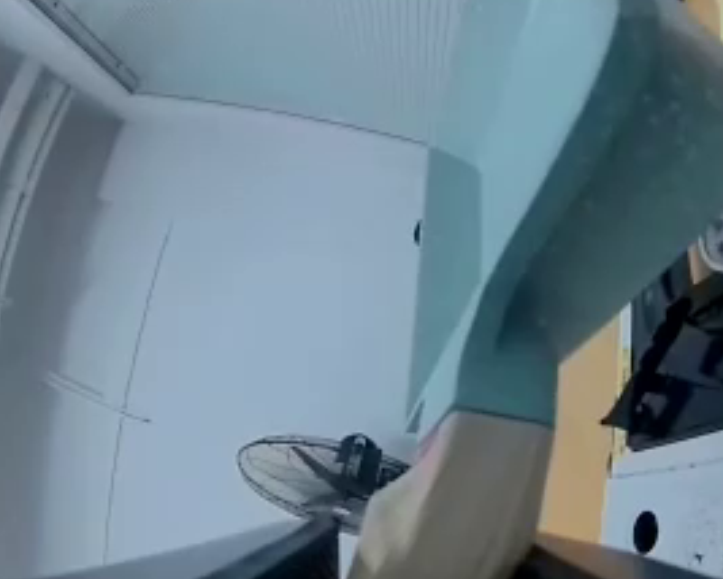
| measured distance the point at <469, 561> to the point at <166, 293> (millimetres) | 1878 |
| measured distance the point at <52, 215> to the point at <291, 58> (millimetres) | 1438 |
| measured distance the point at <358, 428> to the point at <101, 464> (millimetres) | 1235 |
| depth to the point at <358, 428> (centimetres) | 151.8 |
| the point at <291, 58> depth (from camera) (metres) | 1.145 |
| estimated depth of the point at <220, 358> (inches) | 64.8 |
